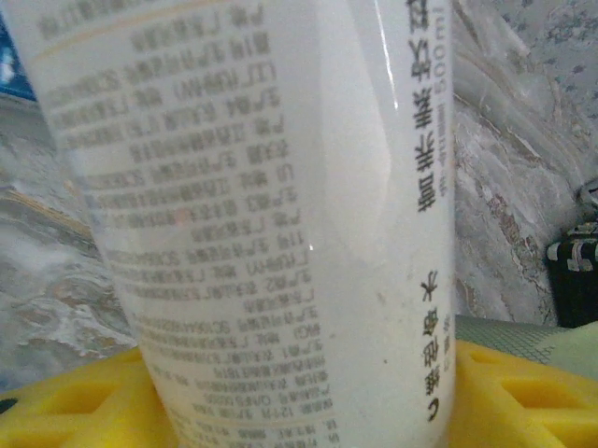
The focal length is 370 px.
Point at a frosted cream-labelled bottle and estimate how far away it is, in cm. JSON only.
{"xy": [256, 147], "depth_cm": 5.0}
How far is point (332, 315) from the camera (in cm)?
5.6
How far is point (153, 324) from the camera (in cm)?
6.1
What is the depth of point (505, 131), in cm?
38.5
